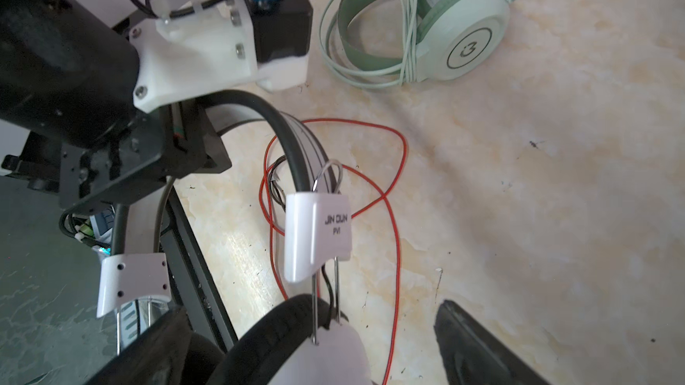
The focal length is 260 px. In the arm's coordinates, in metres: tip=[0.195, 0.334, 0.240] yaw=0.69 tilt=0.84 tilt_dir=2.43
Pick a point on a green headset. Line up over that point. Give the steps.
Green headset: at (459, 32)
Where the gripper would land: (345, 285)
Offset right in the image ~ 0.135 m
Offset up in the image ~ 0.234 m
Image right, in the arm's axes = (cos(yaw), sin(yaw)) = (cos(0.69), sin(0.69)) = (0.771, 0.637)
Image up, in the arm's axes = (-sin(yaw), cos(yaw)) = (-0.637, 0.771)
Move = offset right * image right + offset up * image up = 0.135 * (0.771, 0.637) + 0.234 * (-0.637, 0.771) = (-0.045, 0.266) m
Goal = tip + move = (0.195, 0.334) + (-0.045, 0.266) = (0.150, 0.600) m
Length of the move = sqrt((-0.045)**2 + 0.266**2) = 0.270 m
Lined up already (within 0.02 m)? 0.270 >= 0.02, so no
